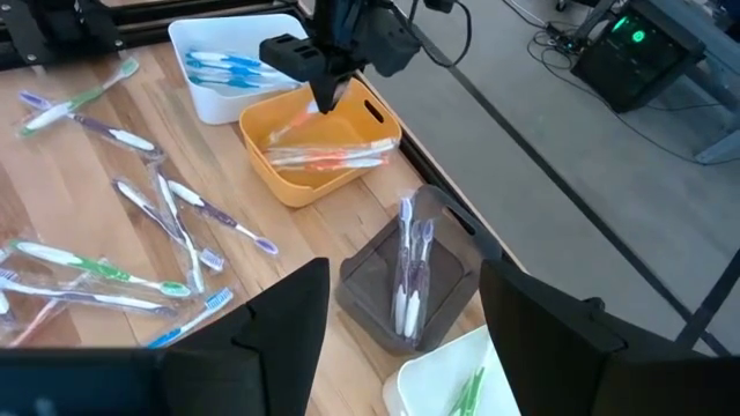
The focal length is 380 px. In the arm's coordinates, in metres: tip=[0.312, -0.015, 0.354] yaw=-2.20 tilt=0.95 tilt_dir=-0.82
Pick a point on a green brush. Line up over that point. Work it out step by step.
Green brush: pixel (468, 387)
Where the gripper would land: (295, 399)
Gap right in the image ≈ 0.184 m
Gap up in the image ≈ 0.011 m
Image right, in the arm's axes = (cos(yaw), sin(yaw)) = (cos(-2.20), sin(-2.20)) = (-0.589, -0.808)
Image up, in the arm's axes = (-sin(yaw), cos(yaw)) = (0.808, -0.589)
Move = gap right × image right + gap up × image up = 0.184 × (-0.589, -0.808) + 0.011 × (0.808, -0.589) = (-0.099, -0.155) m
New position = tip + move = (0.312, -0.015) + (-0.099, -0.155) = (0.213, -0.170) m
Distance to move = √((-0.099)² + (-0.155)²) = 0.184 m
Lined up before moving (within 0.02 m)? 0.184 ≥ 0.02, so no
